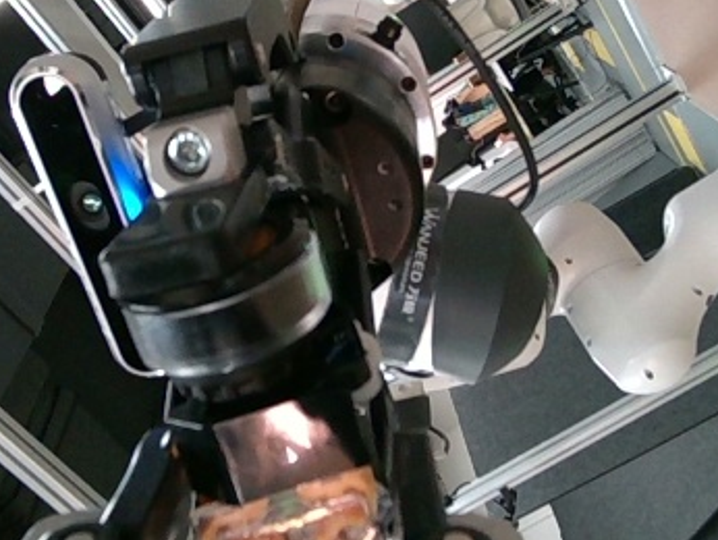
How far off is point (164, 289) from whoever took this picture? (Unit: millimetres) 138 mm.
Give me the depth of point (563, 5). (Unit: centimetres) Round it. 222 cm.
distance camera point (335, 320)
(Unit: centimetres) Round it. 16 cm.
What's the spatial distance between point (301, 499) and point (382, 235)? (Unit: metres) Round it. 0.15 m.
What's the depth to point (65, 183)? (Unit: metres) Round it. 0.17 m.
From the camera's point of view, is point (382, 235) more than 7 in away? Yep.
